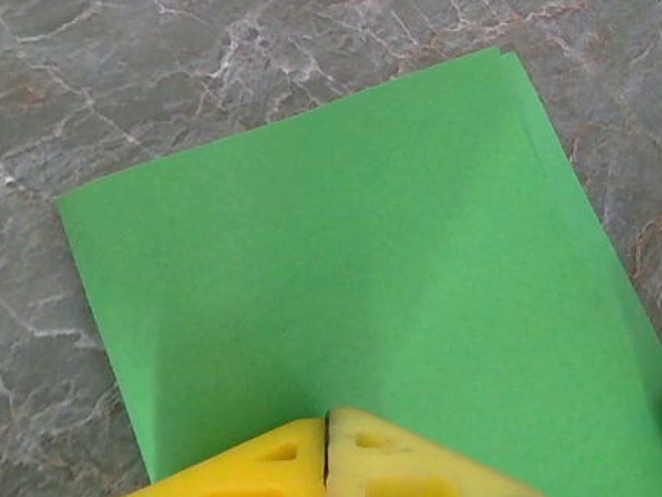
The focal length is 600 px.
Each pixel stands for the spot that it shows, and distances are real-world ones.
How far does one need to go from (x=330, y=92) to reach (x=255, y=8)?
21 mm

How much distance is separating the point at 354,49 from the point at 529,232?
4.9cm

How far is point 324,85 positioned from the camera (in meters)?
0.110

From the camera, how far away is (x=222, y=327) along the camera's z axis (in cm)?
9.4

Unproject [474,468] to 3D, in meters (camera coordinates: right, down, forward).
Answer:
(0.017, 0.026, 0.073)

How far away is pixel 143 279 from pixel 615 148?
104mm

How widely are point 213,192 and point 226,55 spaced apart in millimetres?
26

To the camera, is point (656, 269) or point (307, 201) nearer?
point (307, 201)

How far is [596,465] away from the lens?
4.50 inches

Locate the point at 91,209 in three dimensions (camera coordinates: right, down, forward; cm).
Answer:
(-3.7, -0.6, 9.1)

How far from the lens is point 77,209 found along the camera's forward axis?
9.1 centimetres

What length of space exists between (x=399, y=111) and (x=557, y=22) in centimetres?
5.1

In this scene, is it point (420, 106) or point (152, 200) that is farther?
point (420, 106)

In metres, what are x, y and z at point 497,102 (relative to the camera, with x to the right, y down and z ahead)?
(0.034, -0.030, 0.123)

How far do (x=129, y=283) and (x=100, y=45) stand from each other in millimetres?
40

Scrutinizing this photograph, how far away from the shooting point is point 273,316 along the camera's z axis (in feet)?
0.318

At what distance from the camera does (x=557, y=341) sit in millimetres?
116

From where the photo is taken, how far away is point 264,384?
9.5cm

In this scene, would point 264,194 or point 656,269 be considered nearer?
point 264,194

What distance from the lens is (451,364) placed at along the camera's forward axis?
0.352 ft

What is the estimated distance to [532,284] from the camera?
0.117m
